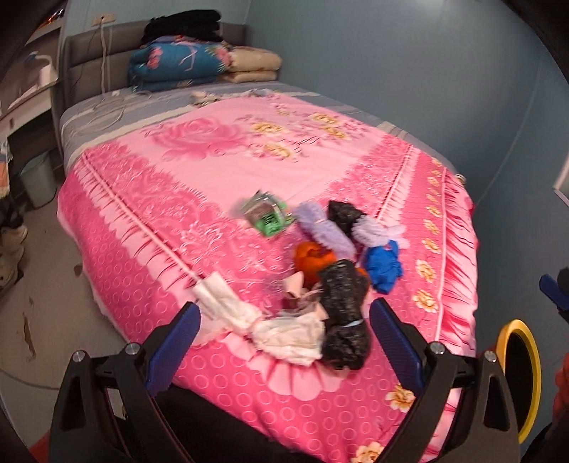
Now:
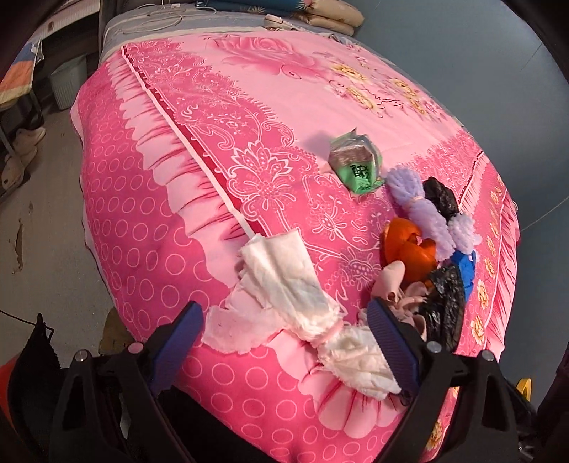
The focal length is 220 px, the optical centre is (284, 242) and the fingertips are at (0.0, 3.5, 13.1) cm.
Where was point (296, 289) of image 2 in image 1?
[225, 303]
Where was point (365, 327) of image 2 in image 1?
[279, 318]
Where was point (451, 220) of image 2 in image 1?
[353, 227]
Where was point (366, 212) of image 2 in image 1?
[279, 247]
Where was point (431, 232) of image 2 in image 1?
[328, 243]
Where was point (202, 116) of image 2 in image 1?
[157, 213]
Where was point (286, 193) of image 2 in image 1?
[219, 252]
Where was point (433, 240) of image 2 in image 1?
[329, 248]
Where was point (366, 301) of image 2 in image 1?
[286, 305]
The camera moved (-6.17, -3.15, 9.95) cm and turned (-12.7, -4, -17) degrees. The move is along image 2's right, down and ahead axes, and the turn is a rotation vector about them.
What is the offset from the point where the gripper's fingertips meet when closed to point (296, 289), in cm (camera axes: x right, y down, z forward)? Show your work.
In image 1: (225, 303)
Lens distortion: too large to triangulate
Depth ≈ 12.9 cm
Right of the camera = (x − centre x) × depth / focal length = (296 − 284) × 12.9 / 220 = 0.7 cm
Down from the camera = (y − centre y) × depth / focal length = (289 − 242) × 12.9 / 220 = 2.8 cm
From the fingertips = (right, down, depth) − fingertips = (0.7, 2.8, 12.9) − (0.0, 3.5, 13.1) = (0.7, -0.7, -0.2) cm
Is that point where the fingertips would close? yes
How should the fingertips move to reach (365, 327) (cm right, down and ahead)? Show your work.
In image 1: (279, 318)
Lens distortion: too large to triangulate
Depth ≈ 13.6 cm
Right of the camera ≈ 5.6 cm
Down from the camera ≈ 5.8 cm
From the fingertips = (right, down, depth) − fingertips = (5.6, 5.8, 13.6) − (0.0, 3.5, 13.1) = (5.6, 2.3, 0.5) cm
Is that point where the fingertips would close? no
